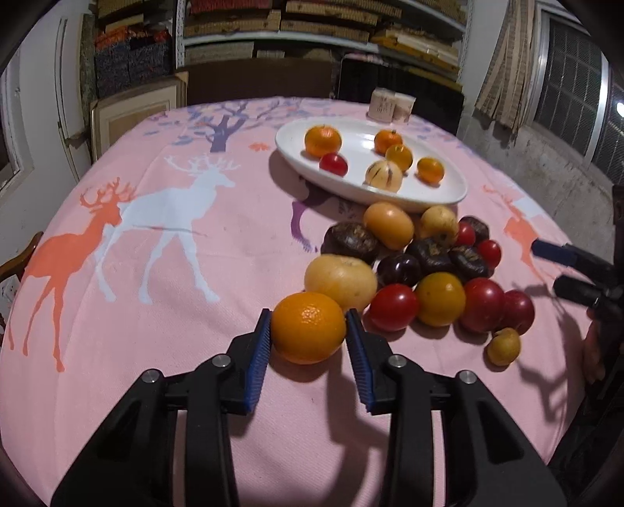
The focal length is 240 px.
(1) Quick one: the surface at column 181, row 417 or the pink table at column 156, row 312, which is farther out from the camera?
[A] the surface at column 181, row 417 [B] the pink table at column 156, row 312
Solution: B
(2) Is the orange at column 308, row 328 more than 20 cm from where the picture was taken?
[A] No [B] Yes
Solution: A
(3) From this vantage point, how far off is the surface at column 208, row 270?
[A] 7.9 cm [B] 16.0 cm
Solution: B
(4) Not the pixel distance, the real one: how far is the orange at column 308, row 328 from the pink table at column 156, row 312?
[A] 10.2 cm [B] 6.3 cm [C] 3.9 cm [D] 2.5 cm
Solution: A
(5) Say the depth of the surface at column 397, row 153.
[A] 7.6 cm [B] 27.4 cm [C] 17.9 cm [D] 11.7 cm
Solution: B
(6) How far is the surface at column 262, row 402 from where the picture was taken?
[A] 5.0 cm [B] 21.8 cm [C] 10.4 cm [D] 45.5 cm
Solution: C
